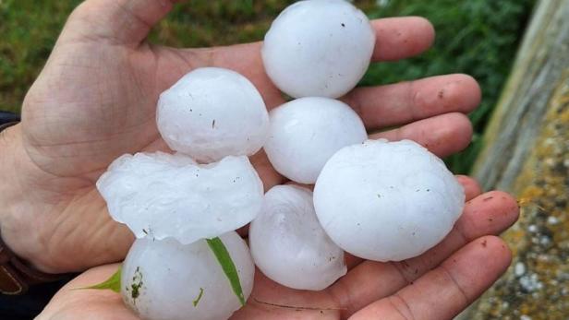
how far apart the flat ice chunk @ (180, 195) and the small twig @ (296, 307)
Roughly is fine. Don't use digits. Six centimetres.
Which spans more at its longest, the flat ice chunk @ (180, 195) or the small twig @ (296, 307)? The flat ice chunk.
